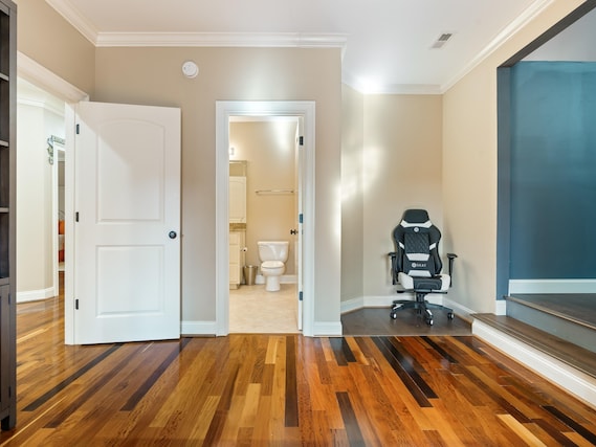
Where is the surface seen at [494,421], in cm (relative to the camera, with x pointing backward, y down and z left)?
(-171, 106, -105)

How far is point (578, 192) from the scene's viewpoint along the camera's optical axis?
10.3 ft

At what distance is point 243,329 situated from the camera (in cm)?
314

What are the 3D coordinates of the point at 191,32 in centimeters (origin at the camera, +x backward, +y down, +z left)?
(-284, -170, 96)

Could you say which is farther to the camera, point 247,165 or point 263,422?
point 247,165

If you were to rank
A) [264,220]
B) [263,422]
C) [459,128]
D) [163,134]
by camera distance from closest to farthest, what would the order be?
1. [263,422]
2. [163,134]
3. [459,128]
4. [264,220]

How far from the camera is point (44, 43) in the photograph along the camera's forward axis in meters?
2.32

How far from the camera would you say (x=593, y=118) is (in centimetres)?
312

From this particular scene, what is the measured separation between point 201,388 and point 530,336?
2.48 metres

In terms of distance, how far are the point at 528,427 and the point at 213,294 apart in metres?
2.42

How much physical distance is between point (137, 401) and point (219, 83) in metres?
2.60

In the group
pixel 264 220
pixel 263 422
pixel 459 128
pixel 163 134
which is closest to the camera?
pixel 263 422

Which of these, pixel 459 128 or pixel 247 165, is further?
pixel 247 165

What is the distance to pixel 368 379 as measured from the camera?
7.07ft

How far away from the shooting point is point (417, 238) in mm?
3760

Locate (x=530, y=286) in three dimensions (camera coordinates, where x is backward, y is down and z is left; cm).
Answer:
(-308, 60, -223)

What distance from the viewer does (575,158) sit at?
3.12 meters

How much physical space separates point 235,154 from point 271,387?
164 inches

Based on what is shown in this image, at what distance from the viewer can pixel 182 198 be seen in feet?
9.71

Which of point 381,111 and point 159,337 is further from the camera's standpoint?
point 381,111

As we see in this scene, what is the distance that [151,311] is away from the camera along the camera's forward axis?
284 cm

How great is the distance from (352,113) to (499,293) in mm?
2484

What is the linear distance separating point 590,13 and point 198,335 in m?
4.18
